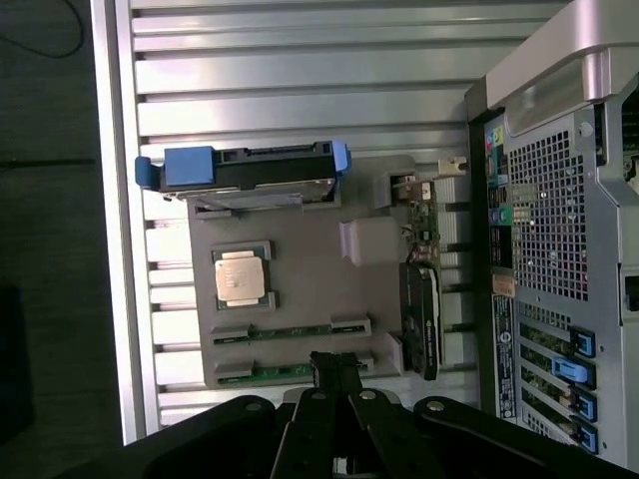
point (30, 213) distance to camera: 121cm
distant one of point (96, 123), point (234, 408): point (96, 123)
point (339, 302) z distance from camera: 37cm
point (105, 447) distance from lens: 123cm
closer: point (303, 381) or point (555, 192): point (555, 192)
